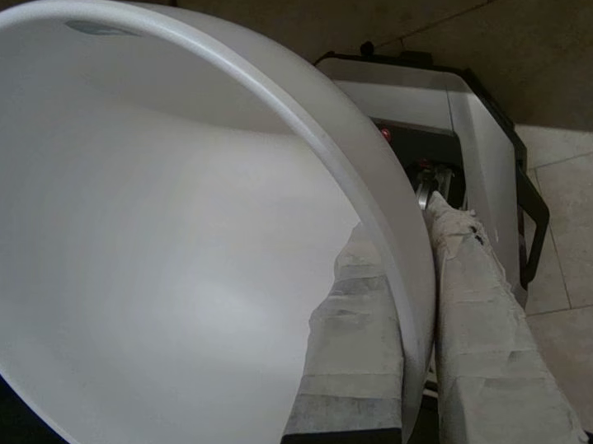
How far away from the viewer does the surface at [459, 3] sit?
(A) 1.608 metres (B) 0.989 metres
B
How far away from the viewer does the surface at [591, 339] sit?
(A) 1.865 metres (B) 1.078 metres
B
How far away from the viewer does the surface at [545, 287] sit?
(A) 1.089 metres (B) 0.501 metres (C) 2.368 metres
A
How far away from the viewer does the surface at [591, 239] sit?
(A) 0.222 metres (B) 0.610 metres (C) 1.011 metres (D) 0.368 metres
C
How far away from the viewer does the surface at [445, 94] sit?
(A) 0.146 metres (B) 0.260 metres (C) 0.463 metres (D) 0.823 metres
D
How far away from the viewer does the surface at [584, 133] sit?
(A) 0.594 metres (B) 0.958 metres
B
